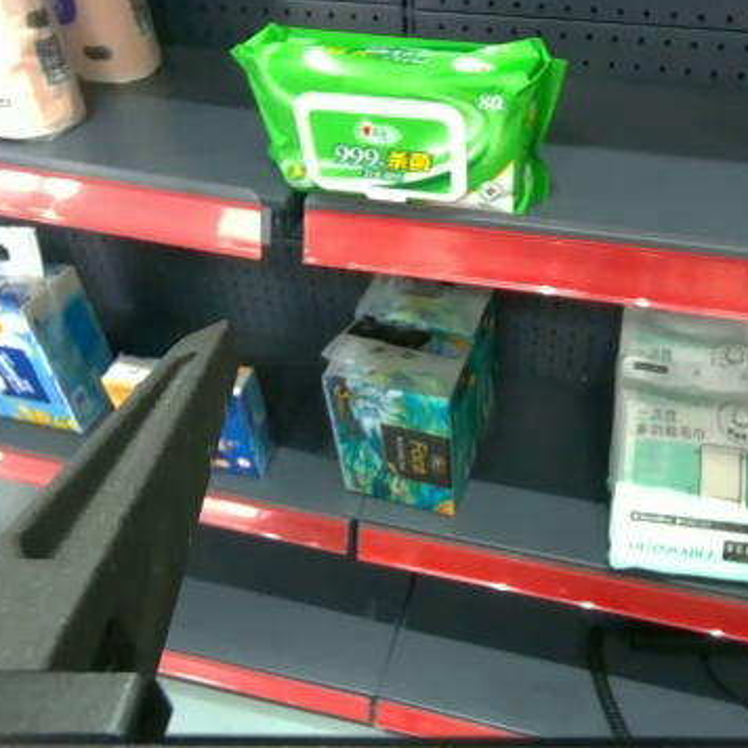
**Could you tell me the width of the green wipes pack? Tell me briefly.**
I'd say 10.5 centimeters.

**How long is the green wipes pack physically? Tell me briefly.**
Around 19.0 centimeters, longest side.

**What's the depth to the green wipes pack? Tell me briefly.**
Approximately 42.8 centimeters.

